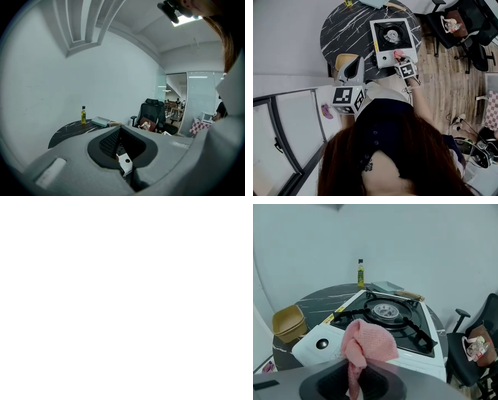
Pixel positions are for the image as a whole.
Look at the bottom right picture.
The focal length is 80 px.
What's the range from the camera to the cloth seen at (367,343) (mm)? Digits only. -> 91
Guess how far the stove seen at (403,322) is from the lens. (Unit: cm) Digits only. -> 17.8
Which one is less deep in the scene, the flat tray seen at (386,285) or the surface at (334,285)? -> flat tray seen at (386,285)
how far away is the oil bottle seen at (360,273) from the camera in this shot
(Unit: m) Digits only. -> 0.638
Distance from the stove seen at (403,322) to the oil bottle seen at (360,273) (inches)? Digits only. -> 21.9
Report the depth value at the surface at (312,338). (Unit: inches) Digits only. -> 4.5
